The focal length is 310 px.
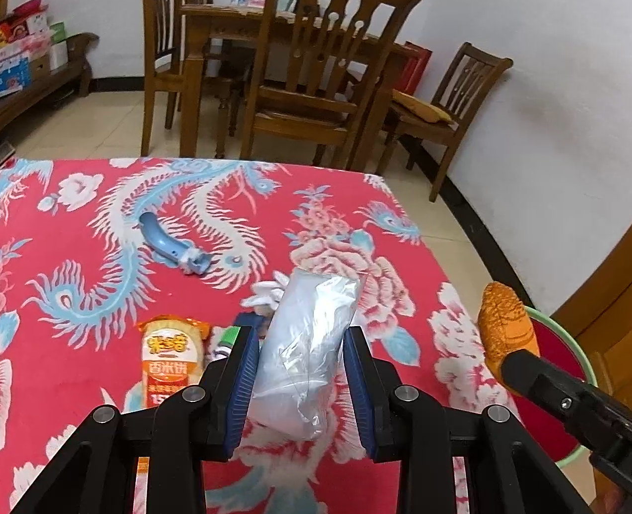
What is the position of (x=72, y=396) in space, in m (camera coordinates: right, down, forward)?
(-0.157, 0.091, 0.137)

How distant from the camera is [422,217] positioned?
59.04 inches

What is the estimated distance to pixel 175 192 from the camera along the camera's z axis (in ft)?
0.994

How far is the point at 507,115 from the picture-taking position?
3.915 ft

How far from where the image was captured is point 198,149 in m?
1.388

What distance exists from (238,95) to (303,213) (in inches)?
43.65

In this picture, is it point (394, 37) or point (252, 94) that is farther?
point (252, 94)

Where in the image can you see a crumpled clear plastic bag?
(310,353)

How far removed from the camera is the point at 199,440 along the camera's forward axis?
0.064 meters

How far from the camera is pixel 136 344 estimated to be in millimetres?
180

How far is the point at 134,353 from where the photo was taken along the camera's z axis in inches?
6.93

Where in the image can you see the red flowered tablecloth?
(36, 314)

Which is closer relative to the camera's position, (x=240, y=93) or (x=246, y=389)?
(x=246, y=389)

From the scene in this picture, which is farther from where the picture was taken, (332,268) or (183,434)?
(332,268)

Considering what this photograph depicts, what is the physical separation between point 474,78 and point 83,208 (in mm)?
1731

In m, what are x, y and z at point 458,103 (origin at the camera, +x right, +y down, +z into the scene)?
(0.775, -0.819, 1.375)

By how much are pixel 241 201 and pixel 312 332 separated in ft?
0.778

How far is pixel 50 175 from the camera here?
0.264 meters

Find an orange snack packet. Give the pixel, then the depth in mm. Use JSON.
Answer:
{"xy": [168, 353], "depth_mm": 164}

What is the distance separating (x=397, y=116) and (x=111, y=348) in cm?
139.8

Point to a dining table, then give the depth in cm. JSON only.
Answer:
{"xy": [229, 29], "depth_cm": 76.9}
